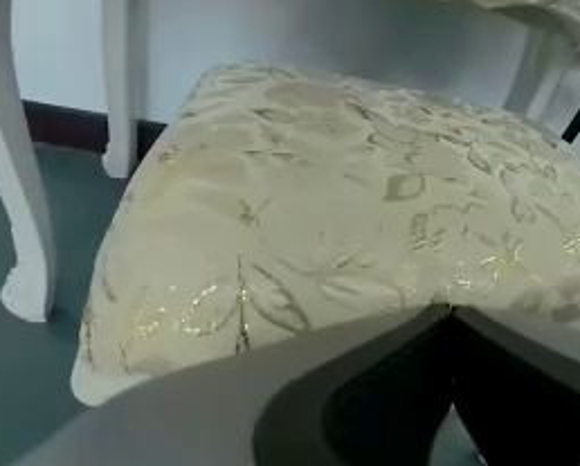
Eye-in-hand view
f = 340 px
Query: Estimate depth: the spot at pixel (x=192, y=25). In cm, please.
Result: Roughly 67.0 centimeters from the viewpoint.
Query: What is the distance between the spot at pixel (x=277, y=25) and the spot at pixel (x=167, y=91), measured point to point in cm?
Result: My estimate is 28.9 centimeters.
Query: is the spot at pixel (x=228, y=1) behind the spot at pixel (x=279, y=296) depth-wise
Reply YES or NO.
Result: YES
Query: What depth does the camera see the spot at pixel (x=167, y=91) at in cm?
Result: Approximately 77.1 centimeters.
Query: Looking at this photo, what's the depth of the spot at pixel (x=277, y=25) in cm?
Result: I'd say 65.5 centimeters.
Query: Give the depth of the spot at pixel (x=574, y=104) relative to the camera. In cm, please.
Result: Approximately 59.6 centimeters.
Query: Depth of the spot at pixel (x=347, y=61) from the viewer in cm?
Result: I'd estimate 69.2 centimeters.
